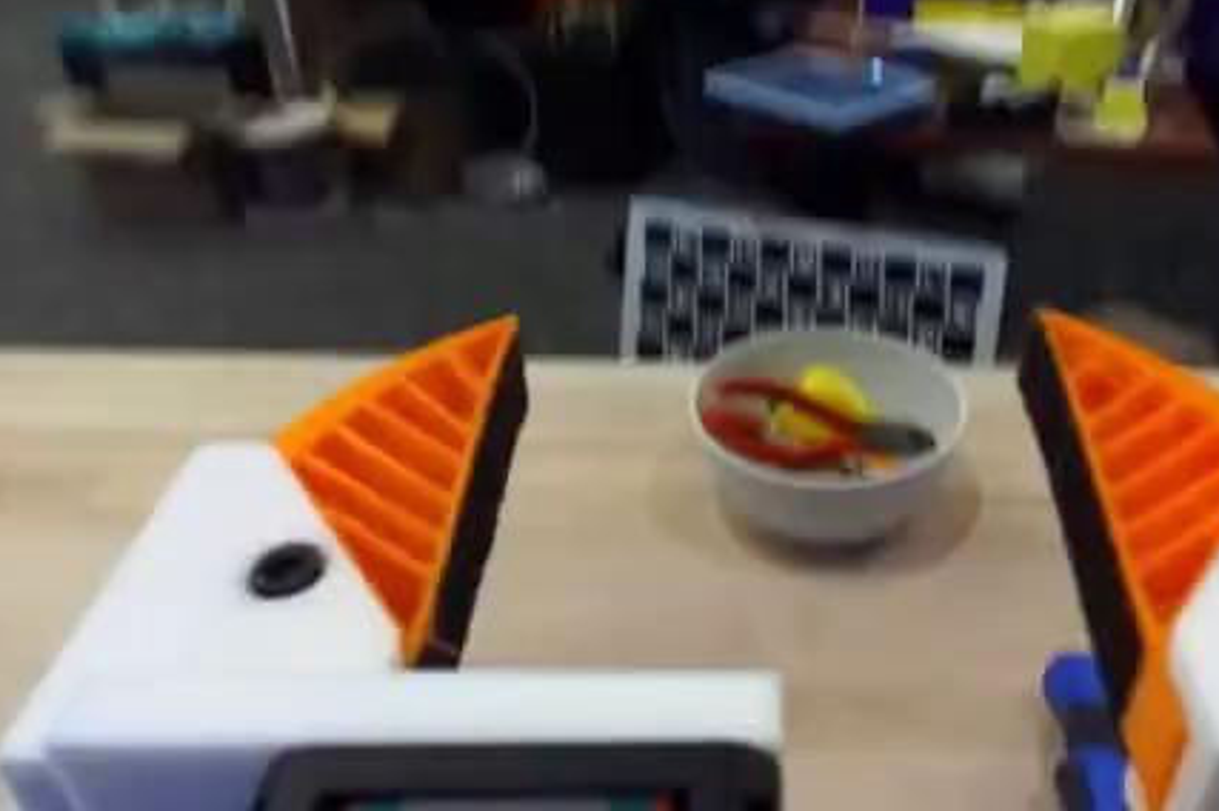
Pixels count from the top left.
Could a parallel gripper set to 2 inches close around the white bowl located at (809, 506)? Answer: No.
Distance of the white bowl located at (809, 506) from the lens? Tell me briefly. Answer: 20.5 inches.
